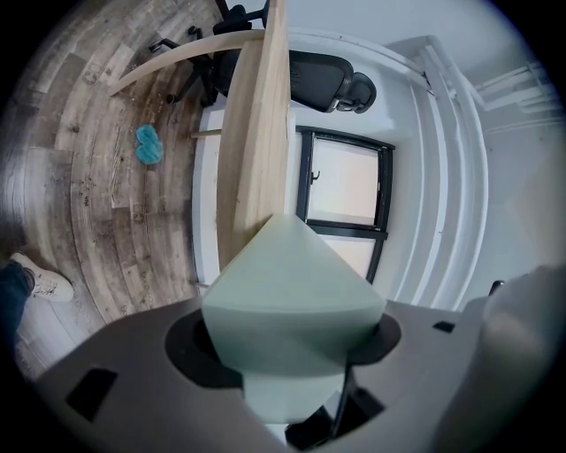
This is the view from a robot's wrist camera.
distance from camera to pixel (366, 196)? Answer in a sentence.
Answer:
From where the picture was taken, pixel (366, 196) is about 1.104 metres away.
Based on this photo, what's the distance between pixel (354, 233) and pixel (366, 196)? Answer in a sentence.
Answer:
The actual distance between pixel (354, 233) and pixel (366, 196) is close to 0.363 metres.
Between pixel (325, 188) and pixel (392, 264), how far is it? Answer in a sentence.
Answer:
The direct distance between pixel (392, 264) and pixel (325, 188) works out to 0.926 metres.
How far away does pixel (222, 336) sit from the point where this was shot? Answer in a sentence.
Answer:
Pixel (222, 336) appears at a camera distance of 0.062 metres.
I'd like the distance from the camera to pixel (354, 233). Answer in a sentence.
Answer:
Pixel (354, 233) appears at a camera distance of 1.092 metres.
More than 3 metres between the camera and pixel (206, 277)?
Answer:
no
